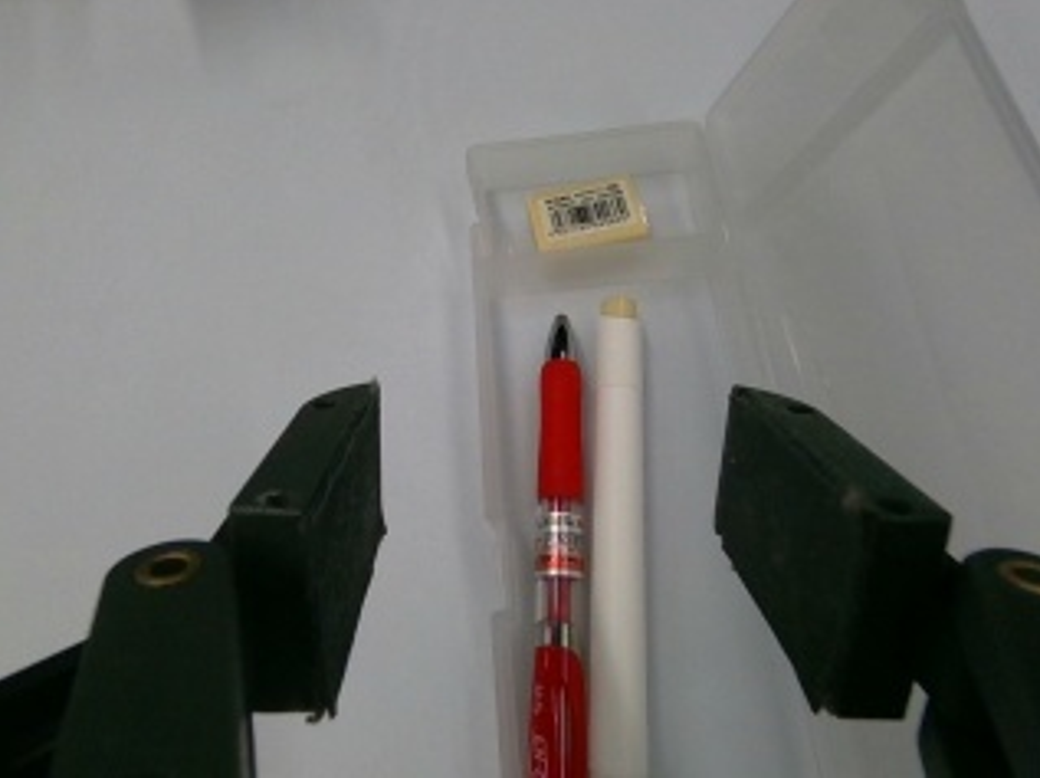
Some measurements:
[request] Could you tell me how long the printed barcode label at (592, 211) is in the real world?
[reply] approximately 0.032 m
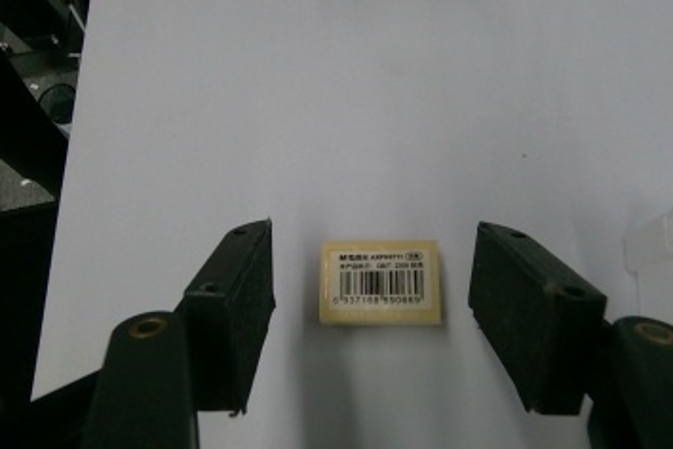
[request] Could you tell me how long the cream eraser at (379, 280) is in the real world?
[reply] approximately 0.031 m
